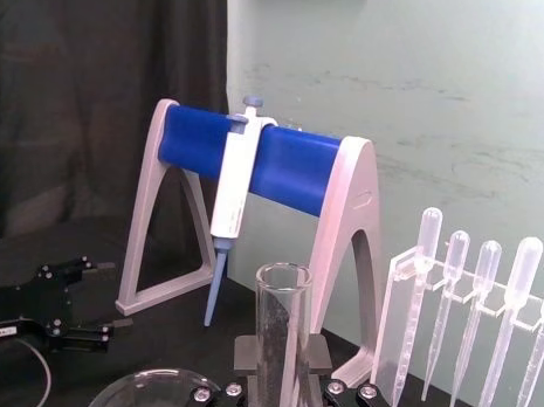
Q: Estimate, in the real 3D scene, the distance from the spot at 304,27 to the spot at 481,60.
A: 0.32 m
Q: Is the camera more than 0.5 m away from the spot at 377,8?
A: yes
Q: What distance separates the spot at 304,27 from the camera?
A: 0.85 m
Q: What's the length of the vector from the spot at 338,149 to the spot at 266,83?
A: 0.59 m
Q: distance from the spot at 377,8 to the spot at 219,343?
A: 0.57 m
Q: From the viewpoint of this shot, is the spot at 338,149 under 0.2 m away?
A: no
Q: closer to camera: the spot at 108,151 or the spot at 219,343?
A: the spot at 219,343
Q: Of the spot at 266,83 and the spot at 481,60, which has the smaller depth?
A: the spot at 481,60
